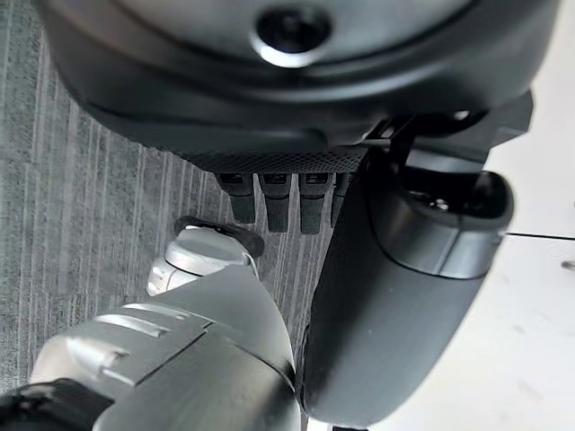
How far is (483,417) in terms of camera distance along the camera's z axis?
33.3cm

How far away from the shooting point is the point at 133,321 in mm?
92

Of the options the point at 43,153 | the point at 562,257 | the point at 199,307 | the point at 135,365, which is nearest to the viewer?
the point at 135,365

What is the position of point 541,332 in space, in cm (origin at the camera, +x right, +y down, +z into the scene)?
(26.1, 11.5, 29.1)

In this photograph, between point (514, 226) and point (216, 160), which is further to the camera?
point (514, 226)

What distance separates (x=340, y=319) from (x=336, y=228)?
0.022 m

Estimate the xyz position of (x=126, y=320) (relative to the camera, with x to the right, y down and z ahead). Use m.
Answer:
(-0.059, 0.032, 0.092)

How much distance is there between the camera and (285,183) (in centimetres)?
15.8

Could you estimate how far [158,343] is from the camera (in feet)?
0.276

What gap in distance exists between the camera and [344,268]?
0.063 m

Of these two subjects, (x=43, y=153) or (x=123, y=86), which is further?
(x=43, y=153)

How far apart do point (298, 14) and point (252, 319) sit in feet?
0.356

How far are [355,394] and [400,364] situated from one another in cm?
1.7

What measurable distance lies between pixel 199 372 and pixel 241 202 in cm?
9.5

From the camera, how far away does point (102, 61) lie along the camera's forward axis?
0.047 m

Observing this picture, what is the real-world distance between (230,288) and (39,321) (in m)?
0.586

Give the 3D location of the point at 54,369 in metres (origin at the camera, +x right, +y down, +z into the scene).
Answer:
(-0.066, 0.038, 0.072)

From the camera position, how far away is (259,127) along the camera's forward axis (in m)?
0.058

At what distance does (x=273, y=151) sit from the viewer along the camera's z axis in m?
0.069

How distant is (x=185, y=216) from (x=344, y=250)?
0.547 metres

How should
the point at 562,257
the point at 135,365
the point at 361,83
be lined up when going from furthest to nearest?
1. the point at 562,257
2. the point at 135,365
3. the point at 361,83

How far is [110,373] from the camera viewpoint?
0.069m

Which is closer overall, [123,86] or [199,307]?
[123,86]
